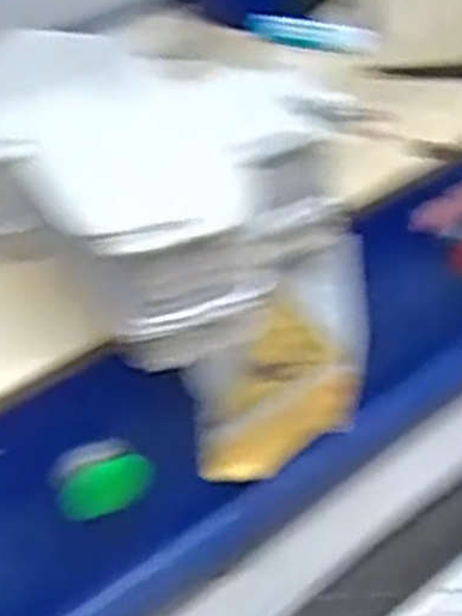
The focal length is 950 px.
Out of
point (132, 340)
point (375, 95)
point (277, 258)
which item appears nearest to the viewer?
point (132, 340)

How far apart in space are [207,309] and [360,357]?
22.0 centimetres

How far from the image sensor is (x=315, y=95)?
2.015 ft

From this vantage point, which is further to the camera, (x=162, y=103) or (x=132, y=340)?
(x=162, y=103)

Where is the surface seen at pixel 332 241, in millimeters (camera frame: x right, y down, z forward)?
(66, -44, 619)

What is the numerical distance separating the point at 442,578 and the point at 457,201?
291 mm

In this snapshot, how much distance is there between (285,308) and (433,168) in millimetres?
162

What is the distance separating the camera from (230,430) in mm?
685

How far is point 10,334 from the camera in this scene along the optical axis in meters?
0.59

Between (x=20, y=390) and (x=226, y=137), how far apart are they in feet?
0.63

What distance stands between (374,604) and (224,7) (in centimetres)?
59.8

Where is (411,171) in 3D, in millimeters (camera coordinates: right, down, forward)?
(132, -100, 688)

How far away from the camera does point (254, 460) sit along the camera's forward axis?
27.75 inches

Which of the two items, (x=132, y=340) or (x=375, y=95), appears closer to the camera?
(x=132, y=340)

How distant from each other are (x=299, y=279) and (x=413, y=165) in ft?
0.44

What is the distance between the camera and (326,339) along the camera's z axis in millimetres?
684

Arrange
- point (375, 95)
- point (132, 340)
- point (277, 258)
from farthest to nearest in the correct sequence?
point (375, 95) → point (277, 258) → point (132, 340)

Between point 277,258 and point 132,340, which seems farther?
point 277,258

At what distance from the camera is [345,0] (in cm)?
93.9

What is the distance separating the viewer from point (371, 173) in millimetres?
682

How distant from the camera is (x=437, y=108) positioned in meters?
0.76

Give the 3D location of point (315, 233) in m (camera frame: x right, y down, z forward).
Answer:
(0.054, -0.048, 0.607)

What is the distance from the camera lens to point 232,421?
0.68 meters
